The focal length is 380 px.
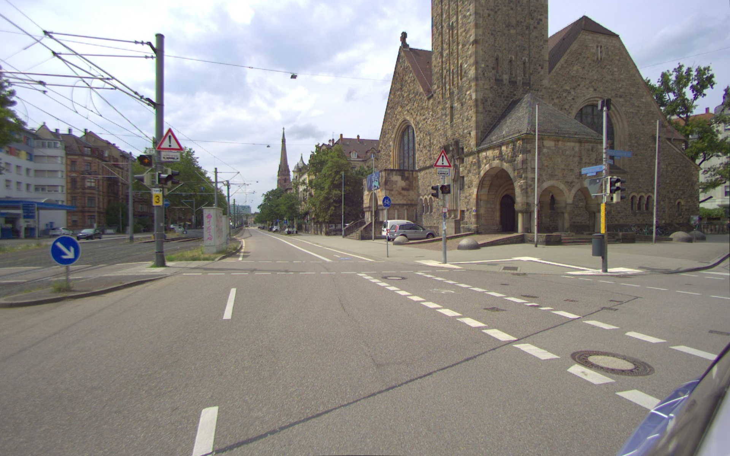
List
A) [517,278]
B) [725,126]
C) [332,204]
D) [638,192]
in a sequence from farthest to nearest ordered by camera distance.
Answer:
[725,126] → [332,204] → [638,192] → [517,278]

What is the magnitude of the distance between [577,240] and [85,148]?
89.5 m

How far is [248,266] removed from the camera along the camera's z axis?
12.9 m

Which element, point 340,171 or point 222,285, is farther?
point 340,171

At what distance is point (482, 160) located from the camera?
28.2 m

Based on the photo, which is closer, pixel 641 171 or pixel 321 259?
pixel 321 259

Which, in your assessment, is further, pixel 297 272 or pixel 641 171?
pixel 641 171

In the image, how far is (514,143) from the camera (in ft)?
81.8

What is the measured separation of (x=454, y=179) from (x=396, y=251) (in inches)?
519

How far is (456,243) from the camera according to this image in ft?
81.7

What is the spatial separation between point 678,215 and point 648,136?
30.0 ft

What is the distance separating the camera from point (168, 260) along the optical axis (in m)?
14.6

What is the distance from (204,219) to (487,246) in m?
15.2

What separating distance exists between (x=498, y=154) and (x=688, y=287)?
728 inches

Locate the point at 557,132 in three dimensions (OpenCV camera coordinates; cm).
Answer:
(1287, -571, 2460)

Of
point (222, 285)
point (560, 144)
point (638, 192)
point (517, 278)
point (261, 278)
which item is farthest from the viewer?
point (638, 192)

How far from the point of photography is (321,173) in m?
54.3

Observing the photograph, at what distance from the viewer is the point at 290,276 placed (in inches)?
424

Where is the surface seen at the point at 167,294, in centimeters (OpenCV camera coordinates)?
(-399, 141, 783)

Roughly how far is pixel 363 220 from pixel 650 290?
117 ft

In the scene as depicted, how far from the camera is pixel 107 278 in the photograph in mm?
9584

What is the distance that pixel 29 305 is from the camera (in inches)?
261

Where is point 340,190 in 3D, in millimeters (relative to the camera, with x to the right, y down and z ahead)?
(-2663, -4301, 50143)
